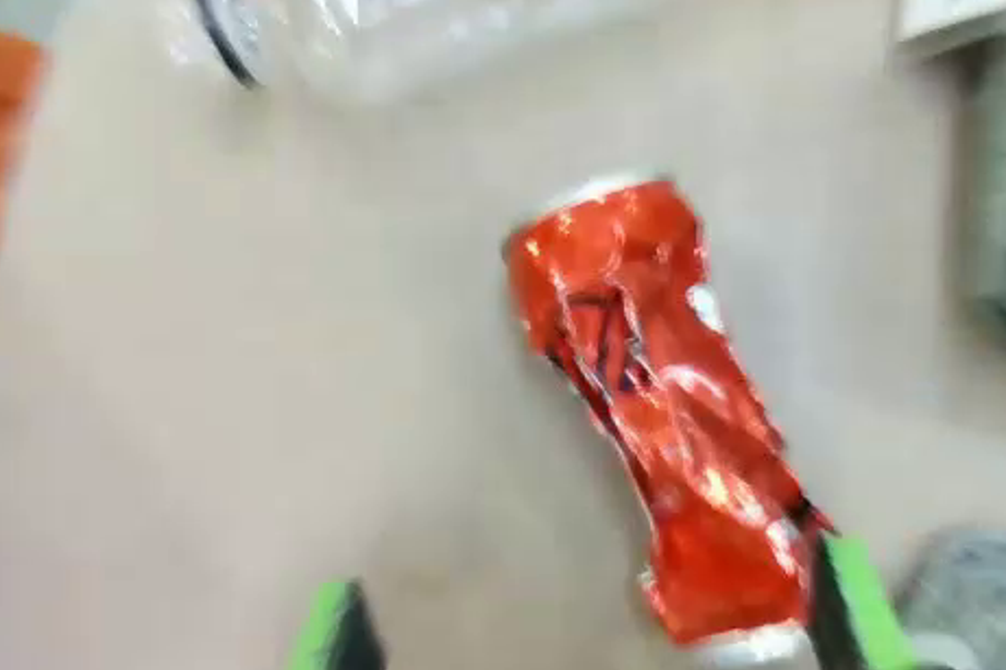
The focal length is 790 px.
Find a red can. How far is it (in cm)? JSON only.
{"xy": [664, 424], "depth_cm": 19.3}
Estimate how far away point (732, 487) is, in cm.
19.2
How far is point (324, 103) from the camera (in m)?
0.24
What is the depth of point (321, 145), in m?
0.24
